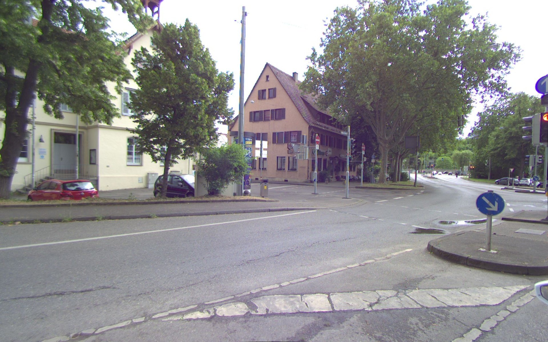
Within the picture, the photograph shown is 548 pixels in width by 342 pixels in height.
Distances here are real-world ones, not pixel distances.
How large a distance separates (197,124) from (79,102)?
626cm

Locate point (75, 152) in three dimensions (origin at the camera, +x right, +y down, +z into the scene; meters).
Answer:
(-13.71, -1.34, 19.24)

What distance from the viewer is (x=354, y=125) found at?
122 feet

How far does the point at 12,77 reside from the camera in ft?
36.6

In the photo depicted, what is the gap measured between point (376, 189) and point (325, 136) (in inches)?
604

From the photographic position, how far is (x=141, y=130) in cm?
1136

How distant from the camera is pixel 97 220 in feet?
24.4

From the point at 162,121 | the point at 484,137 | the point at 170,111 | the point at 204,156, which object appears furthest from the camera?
the point at 484,137

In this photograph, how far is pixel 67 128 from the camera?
20.9 m

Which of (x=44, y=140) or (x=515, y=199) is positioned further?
(x=44, y=140)

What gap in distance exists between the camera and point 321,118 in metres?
37.9

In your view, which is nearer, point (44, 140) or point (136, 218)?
point (136, 218)

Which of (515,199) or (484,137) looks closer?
(515,199)

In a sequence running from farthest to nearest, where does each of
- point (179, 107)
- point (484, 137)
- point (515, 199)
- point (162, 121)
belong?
point (484, 137) > point (515, 199) > point (179, 107) > point (162, 121)

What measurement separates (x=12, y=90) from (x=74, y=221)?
768 cm

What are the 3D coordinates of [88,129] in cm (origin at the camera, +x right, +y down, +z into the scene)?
(-1437, -318, 2153)

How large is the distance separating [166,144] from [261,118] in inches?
985

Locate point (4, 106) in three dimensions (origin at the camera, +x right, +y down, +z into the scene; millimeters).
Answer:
(-10133, -2391, 10506)

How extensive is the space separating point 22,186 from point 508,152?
75167 millimetres

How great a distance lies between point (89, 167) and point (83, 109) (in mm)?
8390

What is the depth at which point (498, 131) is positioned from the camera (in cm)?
5879

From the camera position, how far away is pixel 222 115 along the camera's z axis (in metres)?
11.8

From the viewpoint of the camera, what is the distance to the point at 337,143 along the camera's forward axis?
135ft
